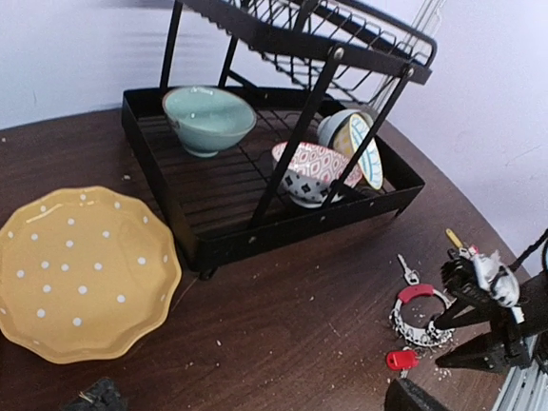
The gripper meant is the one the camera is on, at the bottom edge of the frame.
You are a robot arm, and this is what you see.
The left/right gap between the gripper fingers and the yellow plate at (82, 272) measures 0.167 metres to the left.
Aligning the TCP with the teal bowl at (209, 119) requires a shift to the left.
In camera coordinates, the teal bowl has a depth of 0.407 metres.
The TCP, moving up or down in the tool frame to center on the teal bowl, needs to go 0.057 metres up.
